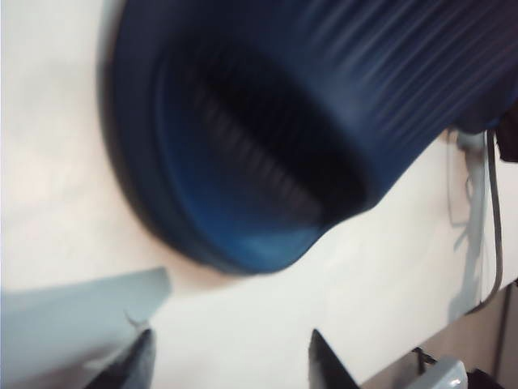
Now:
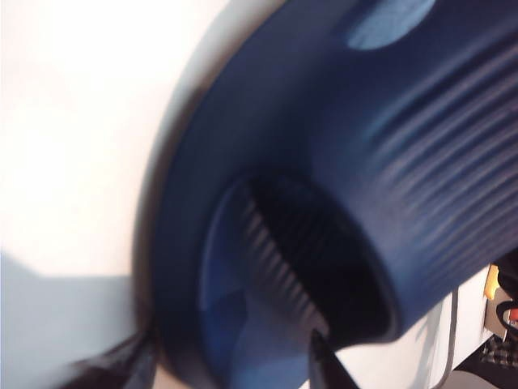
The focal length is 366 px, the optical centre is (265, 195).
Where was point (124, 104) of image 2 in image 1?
[39, 25]
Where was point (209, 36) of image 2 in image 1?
out of view
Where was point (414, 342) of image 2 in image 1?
[453, 251]
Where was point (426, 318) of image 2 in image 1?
[464, 227]
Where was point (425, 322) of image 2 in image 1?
[464, 231]
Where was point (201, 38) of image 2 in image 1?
out of view
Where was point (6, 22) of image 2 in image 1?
out of view
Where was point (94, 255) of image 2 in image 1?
[49, 167]
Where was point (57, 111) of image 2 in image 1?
out of view
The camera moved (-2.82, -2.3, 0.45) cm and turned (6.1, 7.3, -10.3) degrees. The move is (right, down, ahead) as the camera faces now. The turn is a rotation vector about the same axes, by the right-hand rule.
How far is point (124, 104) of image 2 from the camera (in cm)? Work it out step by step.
Same point in image 1: (39, 25)
Lens distortion: small
Corrected for the turn = (39, 25) rotated by (-6.1, -7.3, 10.3) degrees = (16, 16)
Shift in x = 16 - 124 = -108 px
Pixels from centre = 16 - 265 = -249 px
Depth = (focal length * move right - pixels from centre * move ahead) / shift = (366 * (-2.82) - (-249) * 0.45) / (-108) = (-1032.12 - (-112.05)) / (-108) = -920.07 / (-108) = 8.5 cm
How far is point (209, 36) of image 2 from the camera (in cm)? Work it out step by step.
Same point in image 1: out of view, so can't triangulate
Estimated depth ≈ 10.1 cm
